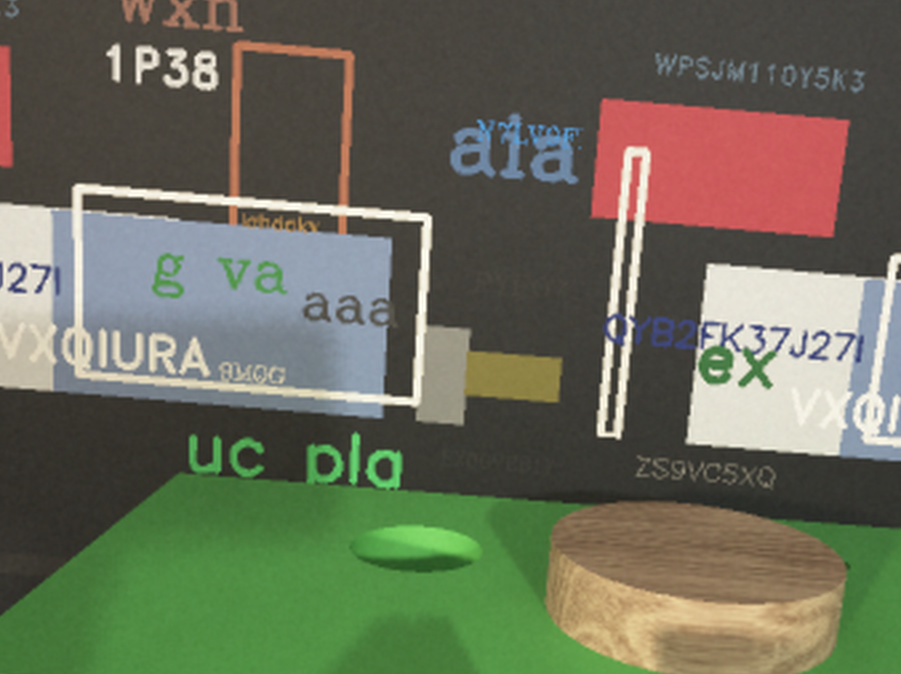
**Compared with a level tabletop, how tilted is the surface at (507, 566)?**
90°

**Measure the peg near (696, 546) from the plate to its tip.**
12mm

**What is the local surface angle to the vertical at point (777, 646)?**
67°

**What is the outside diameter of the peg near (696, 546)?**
48mm

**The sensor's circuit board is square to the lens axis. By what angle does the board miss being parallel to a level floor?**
9°

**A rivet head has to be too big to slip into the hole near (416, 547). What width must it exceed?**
25mm

